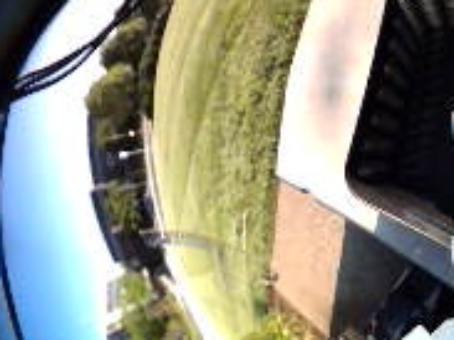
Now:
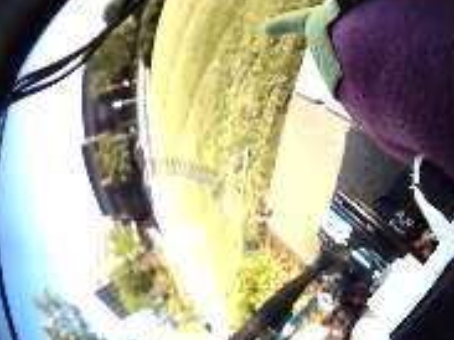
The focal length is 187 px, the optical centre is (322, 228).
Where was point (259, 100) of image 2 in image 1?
[251, 163]
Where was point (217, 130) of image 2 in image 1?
[216, 190]
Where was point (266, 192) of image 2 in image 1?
[269, 256]
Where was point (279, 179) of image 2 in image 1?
[280, 245]
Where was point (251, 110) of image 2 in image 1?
[245, 173]
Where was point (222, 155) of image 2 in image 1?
[223, 216]
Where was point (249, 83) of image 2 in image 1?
[239, 144]
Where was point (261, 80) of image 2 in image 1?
[251, 142]
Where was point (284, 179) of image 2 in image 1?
[285, 246]
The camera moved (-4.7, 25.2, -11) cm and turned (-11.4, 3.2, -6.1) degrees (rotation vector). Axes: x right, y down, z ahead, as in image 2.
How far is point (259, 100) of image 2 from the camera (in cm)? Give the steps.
Match in image 1: (251, 163)
Lens distortion: too large to triangulate
Estimated depth ~ 149.9 cm
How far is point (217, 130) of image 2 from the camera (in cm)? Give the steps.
Match in image 1: (216, 190)
Lens distortion: too large to triangulate
Estimated depth ~ 225.1 cm
